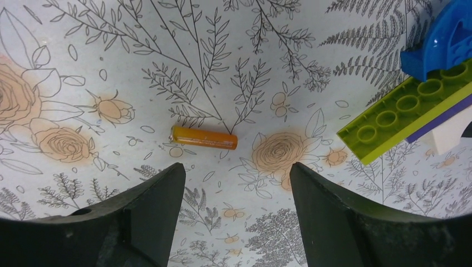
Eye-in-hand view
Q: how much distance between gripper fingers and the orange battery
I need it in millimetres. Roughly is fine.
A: 37 mm
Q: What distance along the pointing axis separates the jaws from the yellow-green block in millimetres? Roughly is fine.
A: 37 mm
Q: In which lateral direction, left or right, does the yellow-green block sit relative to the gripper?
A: right
